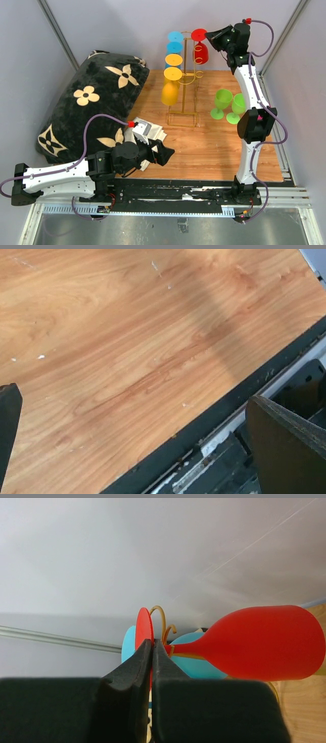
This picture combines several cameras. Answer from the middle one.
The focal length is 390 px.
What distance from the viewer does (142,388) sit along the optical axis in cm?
41.6

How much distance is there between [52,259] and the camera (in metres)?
0.404

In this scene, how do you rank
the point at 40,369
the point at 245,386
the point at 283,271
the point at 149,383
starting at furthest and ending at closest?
1. the point at 283,271
2. the point at 245,386
3. the point at 149,383
4. the point at 40,369

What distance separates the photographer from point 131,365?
0.417 meters

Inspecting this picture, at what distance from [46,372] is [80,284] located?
4.27 inches

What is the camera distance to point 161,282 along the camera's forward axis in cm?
47.4

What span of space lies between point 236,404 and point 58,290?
24.8 centimetres

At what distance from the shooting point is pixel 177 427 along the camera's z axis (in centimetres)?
42.4

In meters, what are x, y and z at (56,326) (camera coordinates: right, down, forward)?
(-0.107, -0.045, 0.385)

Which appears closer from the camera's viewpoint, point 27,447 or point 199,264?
point 27,447

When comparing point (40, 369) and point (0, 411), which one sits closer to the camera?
point (0, 411)

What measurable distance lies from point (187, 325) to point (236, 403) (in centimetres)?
11.2

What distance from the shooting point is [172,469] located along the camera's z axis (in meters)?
0.409

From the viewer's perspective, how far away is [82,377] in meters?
0.383

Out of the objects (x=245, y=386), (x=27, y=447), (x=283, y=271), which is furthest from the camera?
(x=283, y=271)

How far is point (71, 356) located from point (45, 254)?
11.6 centimetres

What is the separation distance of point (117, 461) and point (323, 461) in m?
0.302

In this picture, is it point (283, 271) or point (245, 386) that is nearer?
point (245, 386)

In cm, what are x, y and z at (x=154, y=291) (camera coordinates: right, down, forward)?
(-1.1, -9.6, 46.4)

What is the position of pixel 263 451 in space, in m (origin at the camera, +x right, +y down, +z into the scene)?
(0.033, 0.026, 0.133)

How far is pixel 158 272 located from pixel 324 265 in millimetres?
388

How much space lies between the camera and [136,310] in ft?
1.448

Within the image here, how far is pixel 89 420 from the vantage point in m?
0.374
